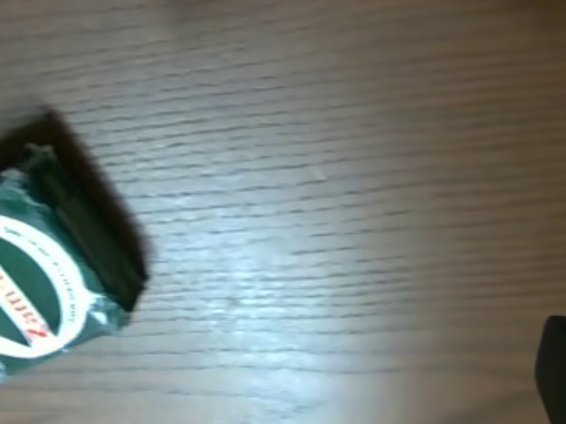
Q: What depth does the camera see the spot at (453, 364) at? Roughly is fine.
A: 9 inches
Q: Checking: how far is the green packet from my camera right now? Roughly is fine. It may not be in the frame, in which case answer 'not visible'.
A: 7 inches
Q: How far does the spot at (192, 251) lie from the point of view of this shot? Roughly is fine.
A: 8 inches
